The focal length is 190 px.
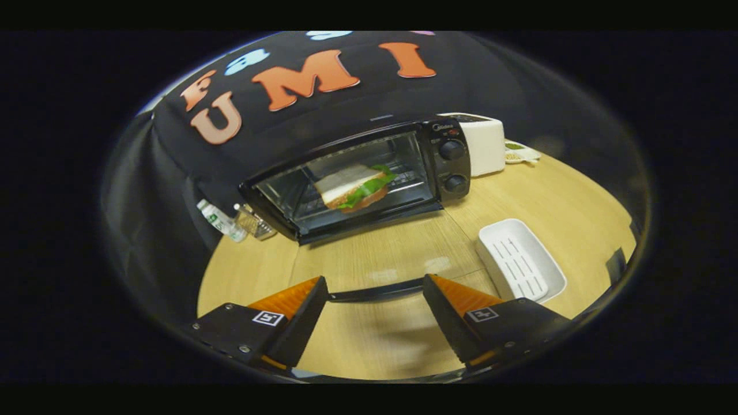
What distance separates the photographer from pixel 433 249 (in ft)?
0.889

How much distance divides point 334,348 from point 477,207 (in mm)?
344

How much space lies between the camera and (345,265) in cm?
30.7

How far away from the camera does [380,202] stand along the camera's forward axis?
0.340m

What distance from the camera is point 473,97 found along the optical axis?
0.557 m

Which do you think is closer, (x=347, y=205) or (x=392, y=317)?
(x=392, y=317)

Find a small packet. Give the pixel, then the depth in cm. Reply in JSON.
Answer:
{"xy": [519, 153], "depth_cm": 34.9}

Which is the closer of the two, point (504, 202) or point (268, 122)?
point (504, 202)

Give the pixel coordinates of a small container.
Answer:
(253, 222)

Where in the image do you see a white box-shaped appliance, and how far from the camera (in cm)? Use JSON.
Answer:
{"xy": [481, 144], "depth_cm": 30.4}

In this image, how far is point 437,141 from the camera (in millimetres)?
228

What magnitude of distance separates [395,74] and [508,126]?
58.8 centimetres

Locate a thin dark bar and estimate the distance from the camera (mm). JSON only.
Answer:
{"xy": [375, 291], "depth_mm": 244}

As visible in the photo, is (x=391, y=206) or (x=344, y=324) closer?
(x=344, y=324)

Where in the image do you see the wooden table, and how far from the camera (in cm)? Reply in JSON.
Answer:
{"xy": [375, 253], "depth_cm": 30.4}

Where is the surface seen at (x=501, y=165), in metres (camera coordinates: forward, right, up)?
(0.337, 0.284, 0.128)

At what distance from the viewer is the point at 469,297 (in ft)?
0.321

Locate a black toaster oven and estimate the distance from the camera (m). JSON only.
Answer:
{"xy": [357, 181], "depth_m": 0.284}

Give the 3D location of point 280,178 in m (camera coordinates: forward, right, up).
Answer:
(0.333, -0.185, 0.082)

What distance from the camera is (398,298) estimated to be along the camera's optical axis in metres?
0.231

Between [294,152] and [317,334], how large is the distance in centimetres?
32.9

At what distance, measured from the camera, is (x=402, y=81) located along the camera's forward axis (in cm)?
52.8

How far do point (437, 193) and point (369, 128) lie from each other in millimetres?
163
